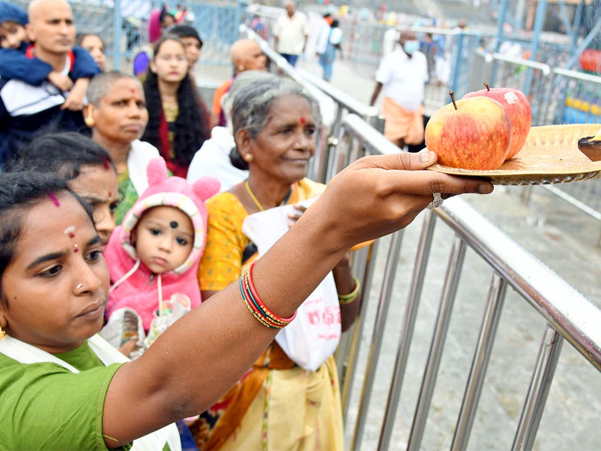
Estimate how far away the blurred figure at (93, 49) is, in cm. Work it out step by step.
Edge pixels: (76, 35), (105, 67)
Actual size ≈ 37.0 cm
Apparent size = √((105 - 76)² + (67 - 35)²) = 43 px
Focal length ≈ 600 px
Depth = focal length · actual size / apparent size = 600 · 37.0 / 43 = 516.3 cm
